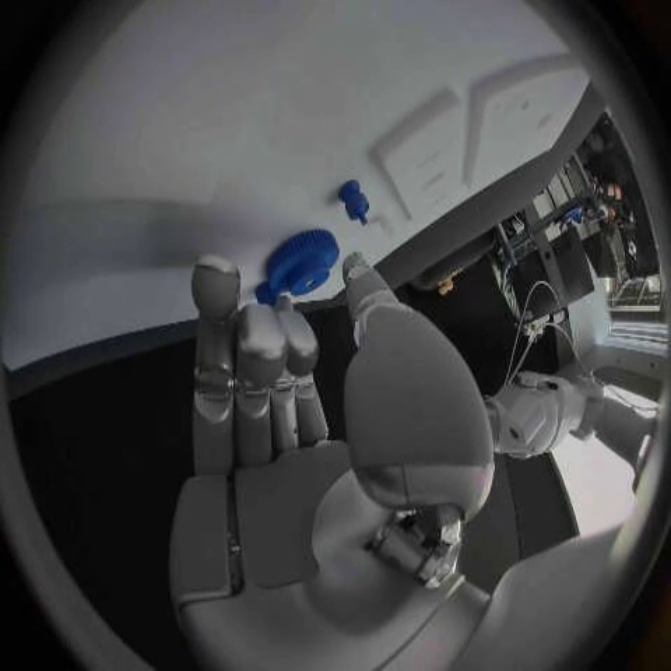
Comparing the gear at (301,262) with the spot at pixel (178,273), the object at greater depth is the gear at (301,262).
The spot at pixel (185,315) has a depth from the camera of 12.7 centimetres.
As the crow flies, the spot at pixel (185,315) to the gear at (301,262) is 10.1 centimetres.
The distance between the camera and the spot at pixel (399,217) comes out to 15.6 centimetres.
